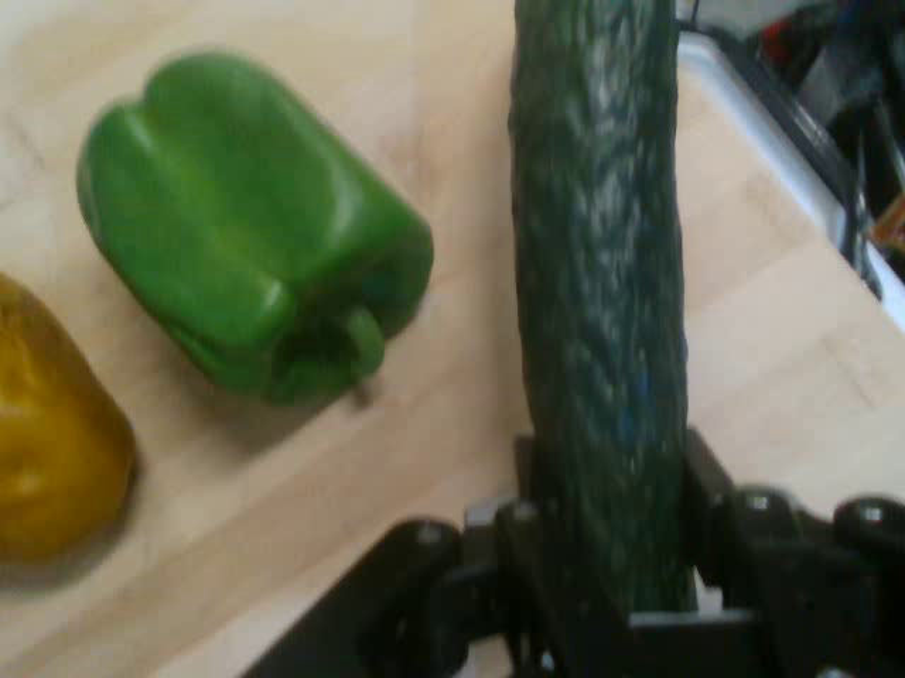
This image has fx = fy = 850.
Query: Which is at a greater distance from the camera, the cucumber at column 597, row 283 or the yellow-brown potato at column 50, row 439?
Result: The yellow-brown potato.
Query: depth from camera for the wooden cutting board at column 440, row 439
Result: 0.241 m.
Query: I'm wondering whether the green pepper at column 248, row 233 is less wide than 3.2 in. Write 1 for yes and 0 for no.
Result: 1
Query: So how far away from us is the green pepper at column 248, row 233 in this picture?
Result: 0.188 m.
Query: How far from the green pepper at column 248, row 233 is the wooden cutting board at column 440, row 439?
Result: 0.085 m.
